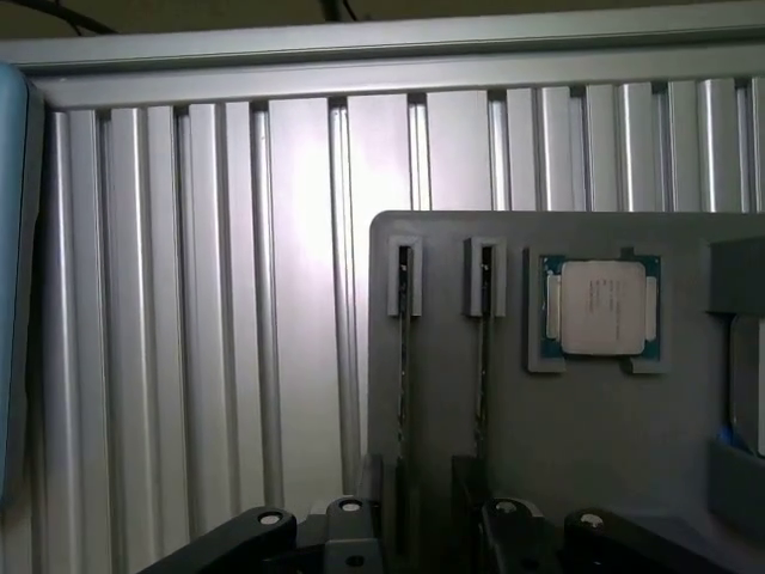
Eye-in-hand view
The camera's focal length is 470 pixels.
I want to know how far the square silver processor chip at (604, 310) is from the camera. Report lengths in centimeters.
20.9 cm
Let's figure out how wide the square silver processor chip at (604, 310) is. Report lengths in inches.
1.5 in
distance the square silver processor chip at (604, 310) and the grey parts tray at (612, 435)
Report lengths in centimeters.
6.2 cm
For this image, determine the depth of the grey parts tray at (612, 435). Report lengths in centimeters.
22.2 cm
